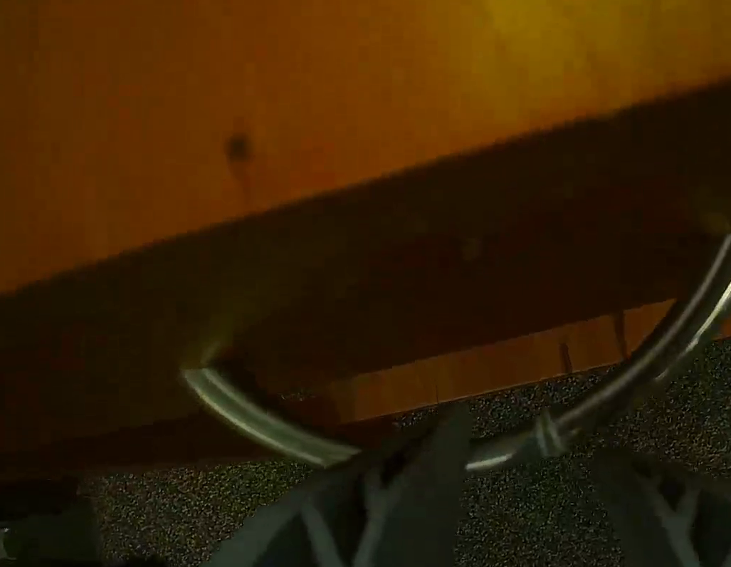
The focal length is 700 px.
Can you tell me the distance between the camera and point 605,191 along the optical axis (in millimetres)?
69

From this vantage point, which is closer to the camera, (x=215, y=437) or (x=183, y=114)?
(x=183, y=114)

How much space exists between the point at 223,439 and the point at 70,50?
0.417 metres

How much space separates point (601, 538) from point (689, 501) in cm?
56.3

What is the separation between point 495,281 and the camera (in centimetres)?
10.8

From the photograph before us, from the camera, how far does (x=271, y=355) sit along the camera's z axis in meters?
0.136

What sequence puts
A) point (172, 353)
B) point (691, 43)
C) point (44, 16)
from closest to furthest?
point (691, 43)
point (44, 16)
point (172, 353)

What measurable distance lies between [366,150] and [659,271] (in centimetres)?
8.2

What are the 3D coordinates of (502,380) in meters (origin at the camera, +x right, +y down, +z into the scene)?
(0.106, 0.079, 0.558)

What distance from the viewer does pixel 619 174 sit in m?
0.063

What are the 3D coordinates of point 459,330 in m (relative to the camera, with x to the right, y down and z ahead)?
(0.019, 0.010, 0.146)

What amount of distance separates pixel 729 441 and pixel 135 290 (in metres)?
0.611

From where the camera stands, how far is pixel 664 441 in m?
0.588

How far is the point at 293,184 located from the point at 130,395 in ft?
0.356

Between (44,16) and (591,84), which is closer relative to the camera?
(591,84)

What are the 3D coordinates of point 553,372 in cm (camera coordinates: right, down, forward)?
(14.4, 7.2, 53.9)

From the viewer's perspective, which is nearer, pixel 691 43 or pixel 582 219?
pixel 691 43

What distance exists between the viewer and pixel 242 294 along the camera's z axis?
3.46 inches

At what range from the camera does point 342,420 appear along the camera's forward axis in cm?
60.5

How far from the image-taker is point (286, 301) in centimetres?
9.5

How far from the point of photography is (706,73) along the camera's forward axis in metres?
0.047

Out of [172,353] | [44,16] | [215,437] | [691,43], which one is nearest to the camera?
[691,43]

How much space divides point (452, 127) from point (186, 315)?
0.051 metres
